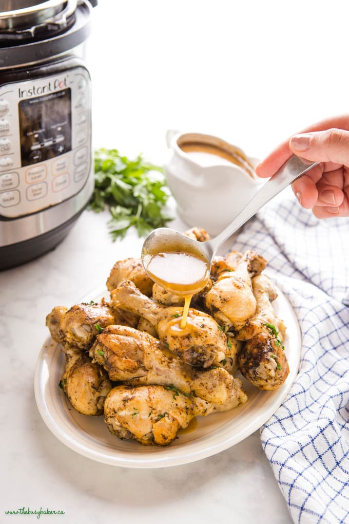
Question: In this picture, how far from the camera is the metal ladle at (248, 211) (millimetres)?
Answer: Maybe 680 millimetres.

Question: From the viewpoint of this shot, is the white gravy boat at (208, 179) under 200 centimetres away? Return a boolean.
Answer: true

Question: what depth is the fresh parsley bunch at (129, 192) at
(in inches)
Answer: Around 36.0 inches.

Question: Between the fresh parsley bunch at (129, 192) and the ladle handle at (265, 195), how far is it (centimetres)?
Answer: Around 26.6 centimetres, point to point.

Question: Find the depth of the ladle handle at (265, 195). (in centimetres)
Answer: Maybe 68.0 centimetres.

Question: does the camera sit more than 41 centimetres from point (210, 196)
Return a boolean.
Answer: true

